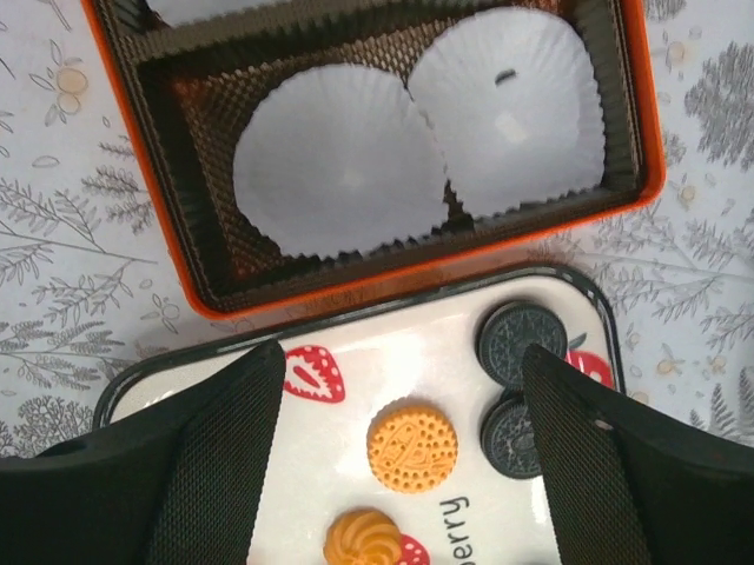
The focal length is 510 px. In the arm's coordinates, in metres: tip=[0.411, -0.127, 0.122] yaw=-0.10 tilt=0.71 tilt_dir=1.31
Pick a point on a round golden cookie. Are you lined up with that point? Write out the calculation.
Round golden cookie: pixel (411, 436)
Where the gripper would land, going straight down: (377, 288)
Offset right in the picture ≈ 0.017 m
Offset up in the picture ≈ -0.077 m
Picture right, in the arm's axes = (cos(yaw), sin(yaw)) = (cos(-0.10), sin(-0.10)) = (0.995, -0.100)
Picture up, in the arm's axes = (-sin(yaw), cos(yaw)) = (0.100, 0.995)
Move = offset right * picture right + offset up * picture up = 0.017 * (0.995, -0.100) + (-0.077) * (0.100, 0.995) = (0.009, -0.078) m
Goal = tip + move = (0.411, -0.127) + (0.009, -0.078) = (0.420, -0.205) m
Length of the move = sqrt(0.009^2 + (-0.078)^2) = 0.079 m
Lined up (within 0.02 m)? 0.079 >= 0.02, so no
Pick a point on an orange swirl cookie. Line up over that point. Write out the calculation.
Orange swirl cookie: pixel (363, 536)
Where the gripper would land, going straight down: (377, 288)
Offset right in the picture ≈ -0.009 m
Offset up in the picture ≈ -0.134 m
Picture right, in the arm's axes = (cos(yaw), sin(yaw)) = (cos(-0.10), sin(-0.10)) = (0.995, -0.100)
Picture up, in the arm's axes = (-sin(yaw), cos(yaw)) = (0.100, 0.995)
Move = offset right * picture right + offset up * picture up = -0.009 * (0.995, -0.100) + (-0.134) * (0.100, 0.995) = (-0.022, -0.132) m
Goal = tip + move = (0.411, -0.127) + (-0.022, -0.132) = (0.389, -0.259) m
Length of the move = sqrt((-0.022)^2 + (-0.132)^2) = 0.134 m
Lined up already (within 0.02 m)? 0.134 >= 0.02, so no
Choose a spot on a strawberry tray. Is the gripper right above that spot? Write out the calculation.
Strawberry tray: pixel (397, 353)
Where the gripper would land, going straight down: (377, 288)
Offset right in the picture ≈ 0.011 m
Offset up in the picture ≈ -0.035 m
Picture right, in the arm's axes = (cos(yaw), sin(yaw)) = (cos(-0.10), sin(-0.10)) = (0.995, -0.100)
Picture up, in the arm's axes = (-sin(yaw), cos(yaw)) = (0.100, 0.995)
Move = offset right * picture right + offset up * picture up = 0.011 * (0.995, -0.100) + (-0.035) * (0.100, 0.995) = (0.007, -0.036) m
Goal = tip + move = (0.411, -0.127) + (0.007, -0.036) = (0.418, -0.163) m
Length of the move = sqrt(0.007^2 + (-0.036)^2) = 0.037 m
Lined up (within 0.02 m)? 0.037 >= 0.02, so no
